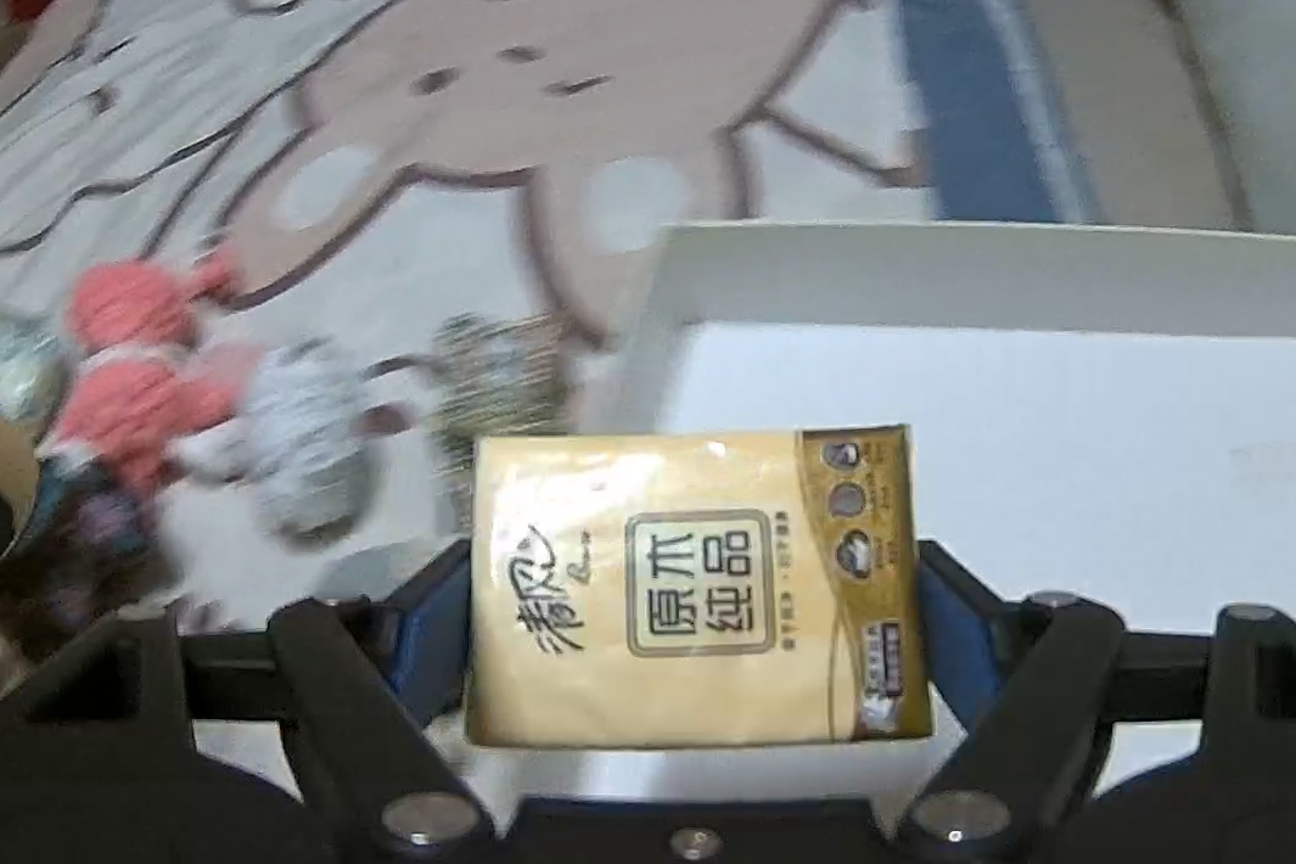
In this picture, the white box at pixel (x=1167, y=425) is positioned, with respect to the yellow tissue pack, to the right.
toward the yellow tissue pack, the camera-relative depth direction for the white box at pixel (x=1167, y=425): closer
